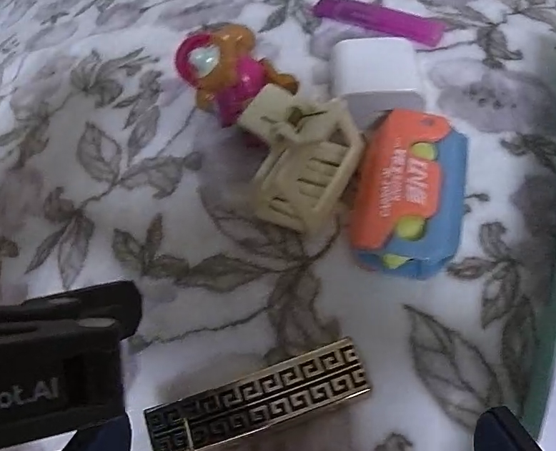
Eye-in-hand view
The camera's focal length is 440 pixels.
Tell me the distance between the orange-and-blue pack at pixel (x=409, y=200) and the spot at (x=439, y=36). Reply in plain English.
Best guess: 0.128 meters.
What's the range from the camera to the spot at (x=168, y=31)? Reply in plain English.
That's 0.284 meters.
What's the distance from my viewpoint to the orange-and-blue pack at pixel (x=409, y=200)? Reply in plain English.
0.156 meters or so.
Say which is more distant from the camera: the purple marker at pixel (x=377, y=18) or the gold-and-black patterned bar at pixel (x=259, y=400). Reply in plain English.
It's the purple marker.
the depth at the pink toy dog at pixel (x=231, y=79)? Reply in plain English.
Estimated at 0.191 meters.
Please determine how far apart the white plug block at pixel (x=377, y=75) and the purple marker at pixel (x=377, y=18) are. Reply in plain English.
Approximately 0.077 meters.
